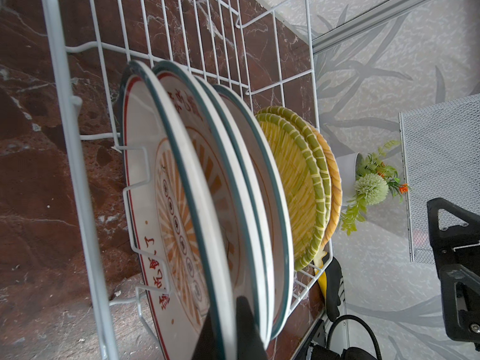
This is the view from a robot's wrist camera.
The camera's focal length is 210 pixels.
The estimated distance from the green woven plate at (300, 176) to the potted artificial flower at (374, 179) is 0.350 meters.
